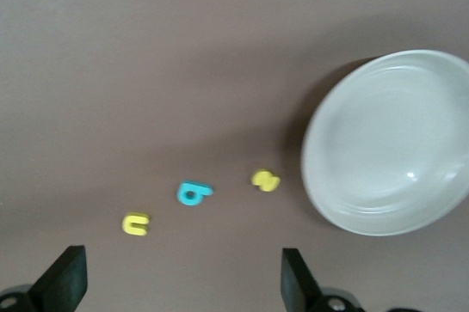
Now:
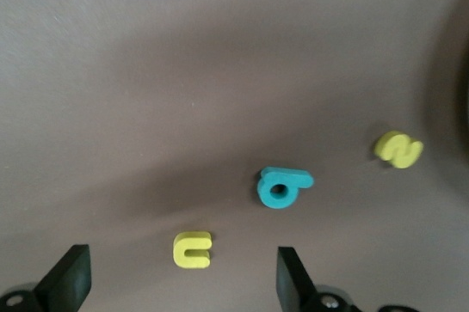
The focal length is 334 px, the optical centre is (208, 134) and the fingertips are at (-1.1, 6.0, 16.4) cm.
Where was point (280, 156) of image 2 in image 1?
[193, 174]
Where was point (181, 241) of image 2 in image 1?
[129, 216]
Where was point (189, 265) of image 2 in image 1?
[132, 232]
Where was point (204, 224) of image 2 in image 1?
[144, 209]
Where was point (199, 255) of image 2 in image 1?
[139, 227]
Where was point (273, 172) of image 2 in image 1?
[188, 183]
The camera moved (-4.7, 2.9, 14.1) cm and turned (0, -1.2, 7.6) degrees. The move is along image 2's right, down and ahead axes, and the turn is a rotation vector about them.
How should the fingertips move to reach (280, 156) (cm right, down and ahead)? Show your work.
Same point in image 1: (193, 174)
Lens distortion: small
Corrected for the turn = (193, 174) rotated by (0, 1.2, -7.6) degrees = (205, 175)
Parallax in x = 205 - 280 = -75 px
Pixels from centre = 205 - 208 = -3 px
Depth = (focal length × move right - pixels from centre × move ahead) / parallax = (334 × (-4.7) - (-3) × 14.1) / (-75) = (-1569.8 - (-42.3)) / (-75) = -1527.5 / (-75) = 20.4 cm
Right of the camera = (x - centre x) × depth / focal length = (280 - 208) × 20.4 / 334 = 4.4 cm
Down from the camera = (y - centre y) × depth / focal length = (156 - 134) × 20.4 / 334 = 1.3 cm
From the fingertips = (right, down, depth) - fingertips = (4.4, 1.3, 20.4) - (-1.1, 6.0, 16.4) = (5.5, -4.7, 4.0) cm
Would the fingertips close on that exact spot? no
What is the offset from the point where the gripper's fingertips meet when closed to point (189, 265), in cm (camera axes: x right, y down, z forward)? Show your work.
Same point in image 1: (132, 232)
Lens distortion: small
Corrected for the turn = (132, 232) rotated by (0, 1.2, -7.6) degrees = (153, 240)
Parallax in x = 153 - 189 = -36 px
Pixels from centre = 153 - 208 = -55 px
Depth = (focal length × move right - pixels from centre × move ahead) / parallax = (334 × (-4.7) - (-55) × 14.1) / (-36) = (-1569.8 - (-775.5)) / (-36) = -794.3 / (-36) = 22.1 cm
Right of the camera = (x - centre x) × depth / focal length = (189 - 208) × 22.1 / 334 = -1.3 cm
Down from the camera = (y - centre y) × depth / focal length = (265 - 134) × 22.1 / 334 = 8.7 cm
From the fingertips = (right, down, depth) - fingertips = (-1.3, 8.7, 22.1) - (-1.1, 6.0, 16.4) = (-0.2, 2.7, 5.7) cm
Would the fingertips close on that exact spot? no
